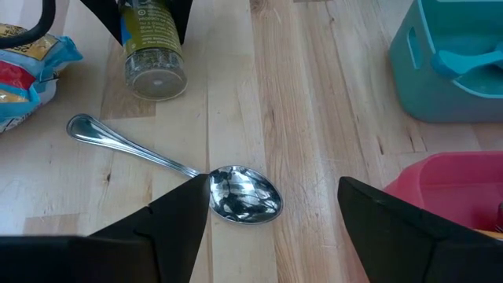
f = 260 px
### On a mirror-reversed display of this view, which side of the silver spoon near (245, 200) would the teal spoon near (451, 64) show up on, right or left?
Left.

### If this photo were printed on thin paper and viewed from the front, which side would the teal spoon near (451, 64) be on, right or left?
Right.

